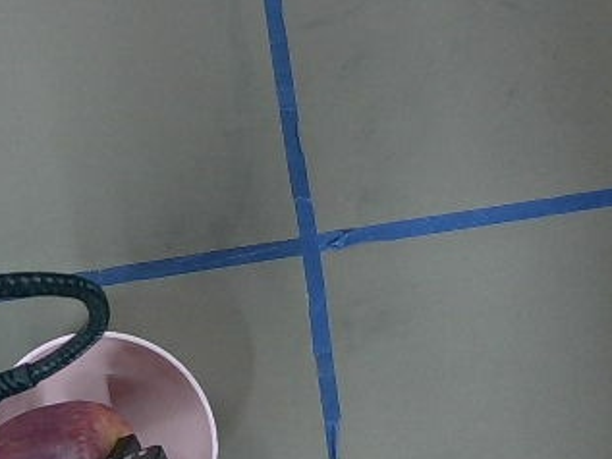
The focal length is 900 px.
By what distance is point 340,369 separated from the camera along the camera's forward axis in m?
0.51

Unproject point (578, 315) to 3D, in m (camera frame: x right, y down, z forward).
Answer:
(0.153, 0.049, 0.529)

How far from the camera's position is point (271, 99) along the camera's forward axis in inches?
19.71

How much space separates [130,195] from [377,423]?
19.1 centimetres

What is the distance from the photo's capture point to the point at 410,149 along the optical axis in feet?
1.68

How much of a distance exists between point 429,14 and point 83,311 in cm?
25.3

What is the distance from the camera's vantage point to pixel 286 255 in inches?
19.90

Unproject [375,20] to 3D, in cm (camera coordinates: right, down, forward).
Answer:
(3.7, -11.5, 50.7)

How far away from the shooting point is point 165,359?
482mm

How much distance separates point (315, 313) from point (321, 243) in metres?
0.04

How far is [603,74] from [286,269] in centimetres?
20.7

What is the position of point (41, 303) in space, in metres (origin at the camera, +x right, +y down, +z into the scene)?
(-0.147, 0.041, 0.486)

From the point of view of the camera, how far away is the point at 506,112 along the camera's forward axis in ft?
1.71

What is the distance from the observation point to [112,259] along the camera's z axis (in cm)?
49.1

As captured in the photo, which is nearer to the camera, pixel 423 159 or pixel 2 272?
pixel 2 272

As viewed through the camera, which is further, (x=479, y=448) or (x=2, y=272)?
(x=479, y=448)

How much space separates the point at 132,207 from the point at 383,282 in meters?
0.15

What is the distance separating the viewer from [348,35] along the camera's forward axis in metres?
0.51

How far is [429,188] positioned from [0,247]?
242mm

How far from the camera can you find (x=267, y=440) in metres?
0.51
